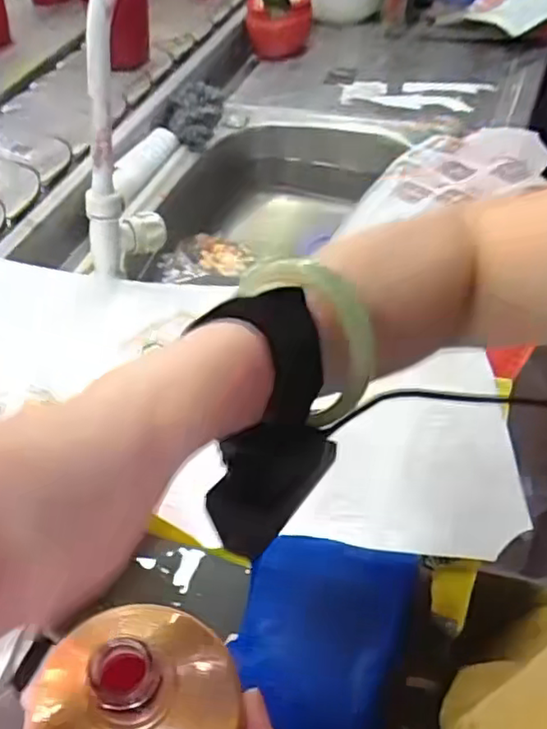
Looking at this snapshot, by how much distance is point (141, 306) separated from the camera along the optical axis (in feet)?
2.301

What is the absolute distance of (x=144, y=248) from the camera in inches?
27.26

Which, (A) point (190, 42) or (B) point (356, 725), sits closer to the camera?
(B) point (356, 725)

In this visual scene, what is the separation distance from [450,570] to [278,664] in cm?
15.0

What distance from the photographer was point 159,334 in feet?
2.009

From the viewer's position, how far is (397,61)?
1150 mm

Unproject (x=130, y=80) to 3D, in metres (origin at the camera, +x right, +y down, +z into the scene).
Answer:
(-0.225, -0.408, 1.010)

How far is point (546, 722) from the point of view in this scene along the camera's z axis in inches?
8.11

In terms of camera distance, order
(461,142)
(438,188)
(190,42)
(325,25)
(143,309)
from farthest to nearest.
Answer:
(325,25), (190,42), (461,142), (438,188), (143,309)

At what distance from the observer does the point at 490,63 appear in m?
1.161

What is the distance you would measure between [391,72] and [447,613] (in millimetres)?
949

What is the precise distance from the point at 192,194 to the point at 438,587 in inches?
25.59

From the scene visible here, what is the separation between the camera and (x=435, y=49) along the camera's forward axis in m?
1.191

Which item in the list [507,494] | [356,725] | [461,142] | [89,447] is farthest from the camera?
[461,142]

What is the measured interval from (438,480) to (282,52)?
3.158 feet

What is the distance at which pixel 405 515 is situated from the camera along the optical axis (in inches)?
17.91

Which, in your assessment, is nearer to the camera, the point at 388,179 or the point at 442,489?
the point at 442,489

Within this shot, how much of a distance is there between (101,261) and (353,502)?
1.233ft

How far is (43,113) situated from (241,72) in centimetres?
44.9

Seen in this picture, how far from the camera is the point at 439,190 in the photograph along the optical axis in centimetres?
82.0

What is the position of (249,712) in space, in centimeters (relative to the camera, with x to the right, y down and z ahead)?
(-0.9, 14.6, 23.2)

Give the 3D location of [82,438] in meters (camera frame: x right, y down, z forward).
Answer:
(-0.057, 0.023, 0.176)
